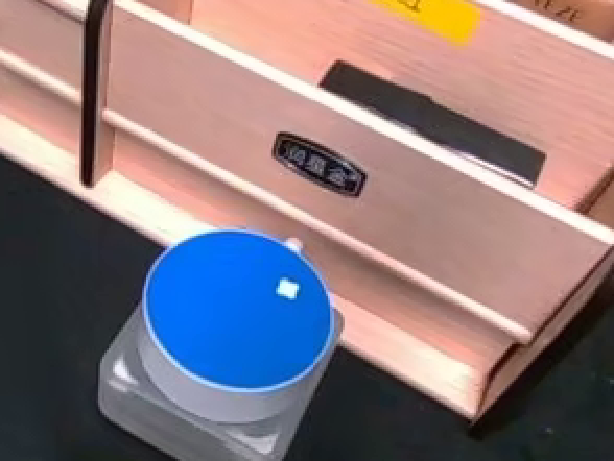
am i right that the point at 143,318 is further from camera than the point at 305,174
True or false?
False.
From where this photo was taken, how far away is the point at 516,138? Use millimeters. Tell me briefly.
From the viewpoint of this photo, the point at 516,138 is 285 millimeters away.
Give me the depth of the point at 151,59. Use millimeters. Tell me briefly.
The z-distance from the camera to the point at 151,59 is 255 millimeters.
Between the point at 151,59 and the point at 92,284, how far is it? Use millimeters. Tell me briefly.
The distance separating the point at 92,284 and the point at 151,59 is roughly 83 millimeters.
At what distance from the camera does the point at 539,115 appear? Use millimeters. Tell me briefly.
The point at 539,115 is at a depth of 277 millimeters.
